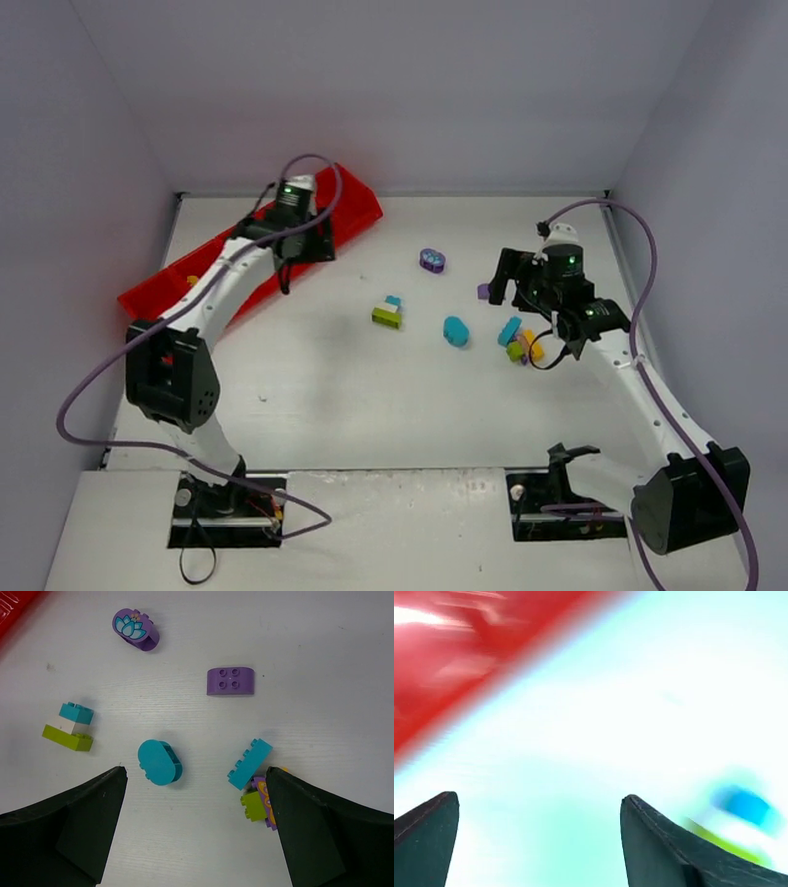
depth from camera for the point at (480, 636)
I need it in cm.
28.2

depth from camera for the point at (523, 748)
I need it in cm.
29.8

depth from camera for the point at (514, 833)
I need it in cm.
30.3

